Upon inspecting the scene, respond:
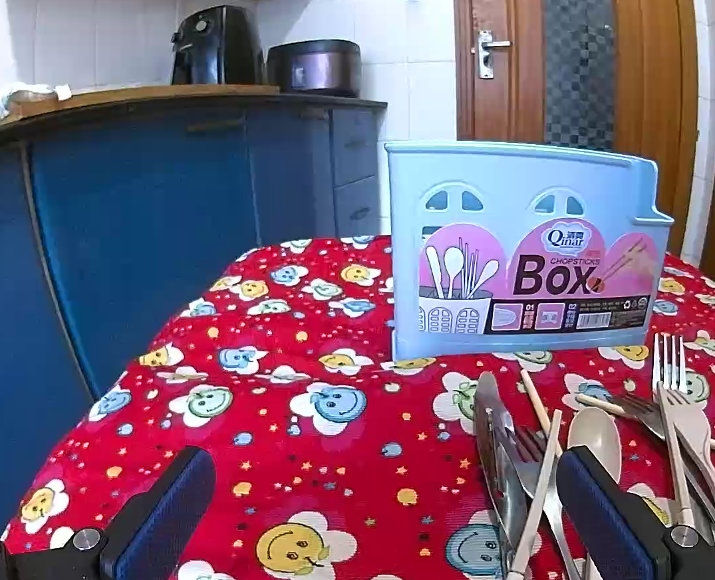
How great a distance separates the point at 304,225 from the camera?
103.7 centimetres

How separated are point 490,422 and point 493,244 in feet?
0.32

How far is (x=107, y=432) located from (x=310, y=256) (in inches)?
12.06

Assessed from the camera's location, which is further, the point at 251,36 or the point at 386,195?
the point at 386,195

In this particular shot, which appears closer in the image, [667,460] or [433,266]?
[667,460]

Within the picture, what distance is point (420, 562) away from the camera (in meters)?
0.13

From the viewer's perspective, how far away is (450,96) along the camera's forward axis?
1.30m

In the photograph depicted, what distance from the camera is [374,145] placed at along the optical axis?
1.42 meters

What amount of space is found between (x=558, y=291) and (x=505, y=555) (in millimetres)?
159

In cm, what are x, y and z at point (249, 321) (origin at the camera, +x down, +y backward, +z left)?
(2.4, -32.1, 8.7)

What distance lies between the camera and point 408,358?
0.858 ft

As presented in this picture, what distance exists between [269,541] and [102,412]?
0.15 m

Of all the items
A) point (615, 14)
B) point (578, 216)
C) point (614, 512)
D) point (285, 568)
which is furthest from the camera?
point (615, 14)

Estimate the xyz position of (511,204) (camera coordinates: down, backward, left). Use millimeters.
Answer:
(-48, -211, -83)

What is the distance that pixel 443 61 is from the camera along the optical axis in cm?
126.3

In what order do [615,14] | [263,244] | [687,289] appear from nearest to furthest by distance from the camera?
[687,289]
[263,244]
[615,14]

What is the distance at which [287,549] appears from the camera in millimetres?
135

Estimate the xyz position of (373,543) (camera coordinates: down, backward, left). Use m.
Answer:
(0.097, -0.136, -0.005)

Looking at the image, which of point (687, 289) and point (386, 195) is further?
point (386, 195)

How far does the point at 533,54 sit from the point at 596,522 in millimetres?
1446

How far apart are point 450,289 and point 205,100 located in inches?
23.99

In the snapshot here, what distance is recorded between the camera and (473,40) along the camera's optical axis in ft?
3.85

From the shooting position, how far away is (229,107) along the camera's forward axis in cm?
69.9
